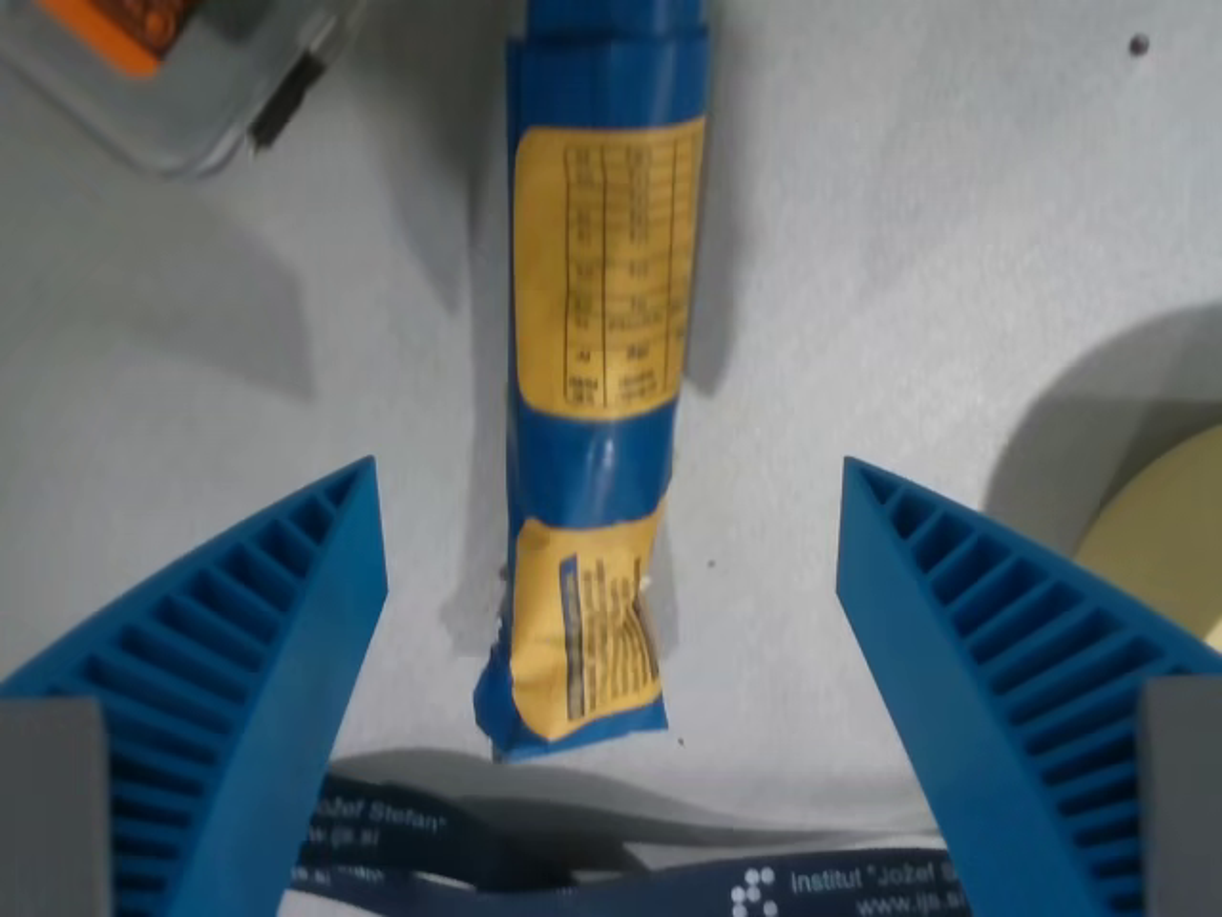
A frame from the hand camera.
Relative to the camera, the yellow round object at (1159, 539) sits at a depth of 0.228 metres.
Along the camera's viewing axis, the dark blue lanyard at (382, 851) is 0.265 metres out.
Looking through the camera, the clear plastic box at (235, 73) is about 0.201 metres away.
